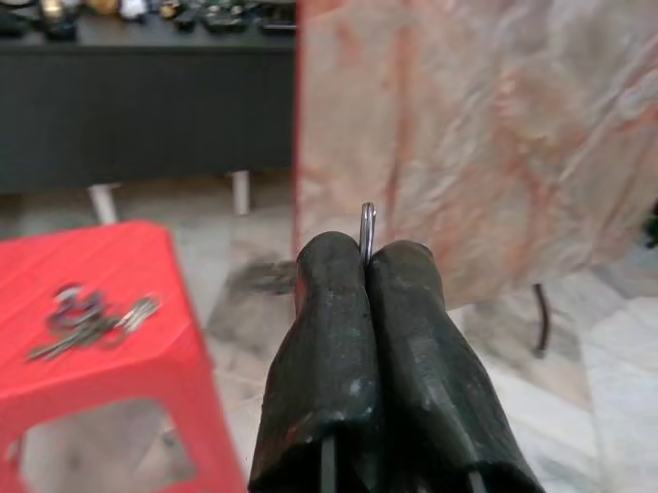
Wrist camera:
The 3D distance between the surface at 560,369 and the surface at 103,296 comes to 108.7 cm.
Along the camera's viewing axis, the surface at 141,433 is 84.8 cm out.
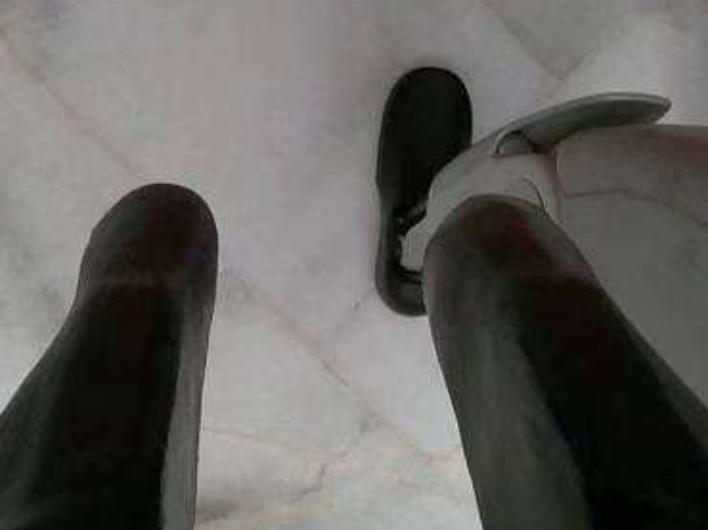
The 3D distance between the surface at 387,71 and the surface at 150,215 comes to 54.6 cm.
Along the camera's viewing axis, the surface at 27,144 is 62.6 cm out.
